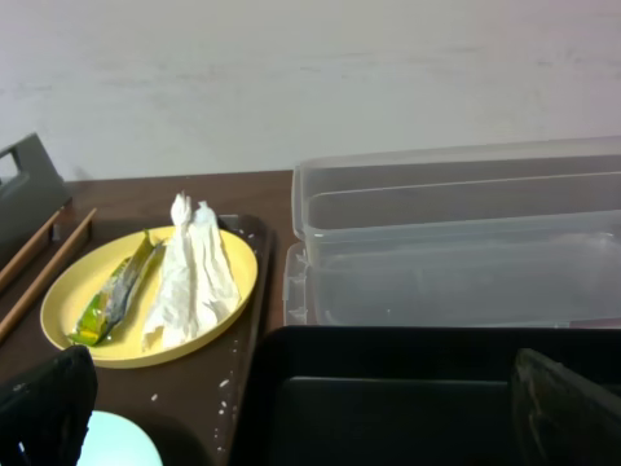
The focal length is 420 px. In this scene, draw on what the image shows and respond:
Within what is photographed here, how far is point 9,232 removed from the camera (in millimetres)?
460

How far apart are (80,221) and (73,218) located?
34 millimetres

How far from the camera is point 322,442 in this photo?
0.817ft

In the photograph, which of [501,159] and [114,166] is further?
[114,166]

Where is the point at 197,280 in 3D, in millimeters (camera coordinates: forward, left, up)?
(363, 99, -41)

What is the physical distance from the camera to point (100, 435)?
0.732 ft

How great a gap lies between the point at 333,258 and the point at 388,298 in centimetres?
5.3

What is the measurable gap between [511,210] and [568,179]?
5.4 cm

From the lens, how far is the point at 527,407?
0.293 ft

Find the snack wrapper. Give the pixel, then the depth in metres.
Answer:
[118,297], 0.354 metres

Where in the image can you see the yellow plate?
[93, 271]

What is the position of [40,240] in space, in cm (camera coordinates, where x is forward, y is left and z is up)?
(45.8, 30.3, -0.8)

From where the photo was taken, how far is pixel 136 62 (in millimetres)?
537

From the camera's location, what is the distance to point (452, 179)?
379mm

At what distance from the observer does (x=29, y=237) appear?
18.84 inches

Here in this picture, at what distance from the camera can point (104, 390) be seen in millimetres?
290

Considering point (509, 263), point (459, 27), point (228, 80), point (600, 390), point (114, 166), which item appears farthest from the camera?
point (114, 166)

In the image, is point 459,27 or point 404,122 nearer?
point 459,27

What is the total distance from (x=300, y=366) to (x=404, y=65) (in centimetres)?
40.9
